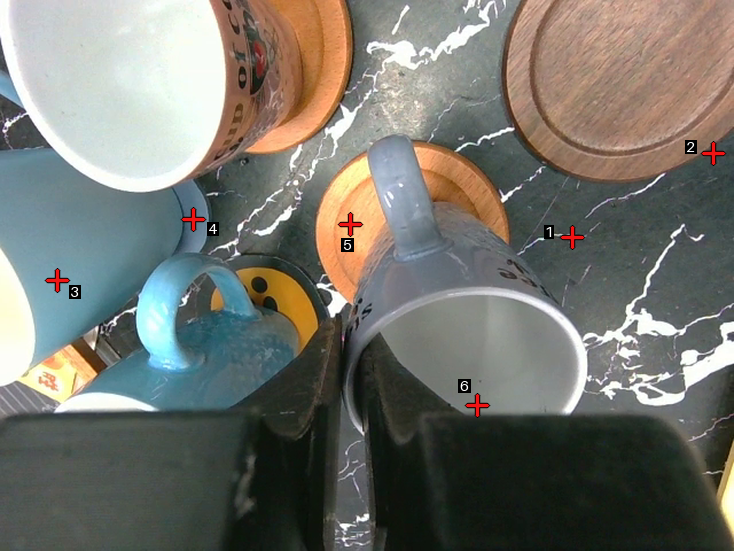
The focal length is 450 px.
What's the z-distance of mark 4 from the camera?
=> 0.238m
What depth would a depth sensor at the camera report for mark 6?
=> 0.158m
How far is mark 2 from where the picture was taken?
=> 0.171m
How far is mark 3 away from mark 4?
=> 0.090m
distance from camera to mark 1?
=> 0.196m
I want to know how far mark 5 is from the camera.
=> 0.213m
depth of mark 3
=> 0.155m
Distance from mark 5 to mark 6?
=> 0.100m
